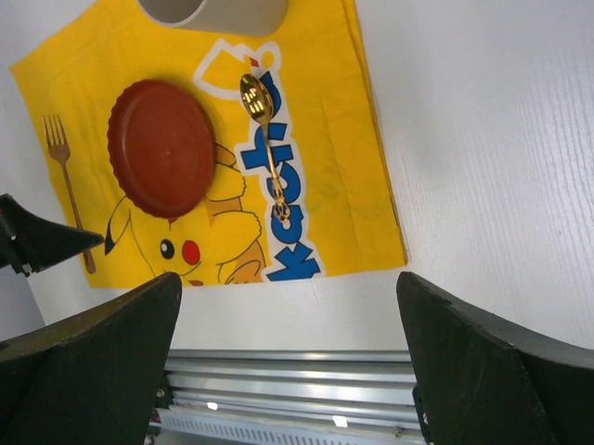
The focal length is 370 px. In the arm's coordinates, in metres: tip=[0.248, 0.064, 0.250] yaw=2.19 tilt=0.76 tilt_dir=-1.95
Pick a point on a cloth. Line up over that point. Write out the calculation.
Cloth: pixel (343, 231)
Going straight down, the gripper lands at: (401, 192)
Offset right in the picture: about -0.057 m
Offset up in the picture: about -0.047 m
Picture right, in the arm's axes = (cos(yaw), sin(yaw)) = (cos(2.19), sin(2.19)) = (-0.580, 0.814)
Picture up, in the arm's axes = (-sin(yaw), cos(yaw)) = (-0.814, -0.580)
Move = offset right * picture right + offset up * picture up = -0.057 * (-0.580, 0.814) + (-0.047) * (-0.814, -0.580) = (0.071, -0.019) m
Target = tip + move = (0.248, 0.064) + (0.071, -0.019) = (0.319, 0.045) m
Distance to move = sqrt(0.071^2 + (-0.019)^2) = 0.073 m
Lined up before moving (within 0.02 m)? 0.073 >= 0.02, so no
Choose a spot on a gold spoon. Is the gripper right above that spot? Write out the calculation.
Gold spoon: pixel (256, 99)
Going straight down, the gripper lands at: (401, 192)
Offset right in the picture: about -0.152 m
Offset up in the picture: about 0.089 m
Picture right, in the arm's axes = (cos(yaw), sin(yaw)) = (cos(2.19), sin(2.19)) = (-0.580, 0.814)
Picture up, in the arm's axes = (-sin(yaw), cos(yaw)) = (-0.814, -0.580)
Move = offset right * picture right + offset up * picture up = -0.152 * (-0.580, 0.814) + 0.089 * (-0.814, -0.580) = (0.016, -0.175) m
Target = tip + move = (0.248, 0.064) + (0.016, -0.175) = (0.264, -0.111) m
Distance to move = sqrt(0.016^2 + (-0.175)^2) = 0.176 m
Lined up (within 0.02 m)? 0.176 >= 0.02, so no
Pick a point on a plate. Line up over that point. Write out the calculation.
Plate: pixel (161, 147)
Going straight down, the gripper lands at: (401, 192)
Offset right in the picture: about -0.308 m
Offset up in the picture: about 0.034 m
Picture right, in the arm's axes = (cos(yaw), sin(yaw)) = (cos(2.19), sin(2.19)) = (-0.580, 0.814)
Picture up, in the arm's axes = (-sin(yaw), cos(yaw)) = (-0.814, -0.580)
Move = offset right * picture right + offset up * picture up = -0.308 * (-0.580, 0.814) + 0.034 * (-0.814, -0.580) = (0.151, -0.270) m
Target = tip + move = (0.248, 0.064) + (0.151, -0.270) = (0.399, -0.206) m
Distance to move = sqrt(0.151^2 + (-0.270)^2) = 0.309 m
Lined up before moving (within 0.02 m)? 0.309 >= 0.02, so no
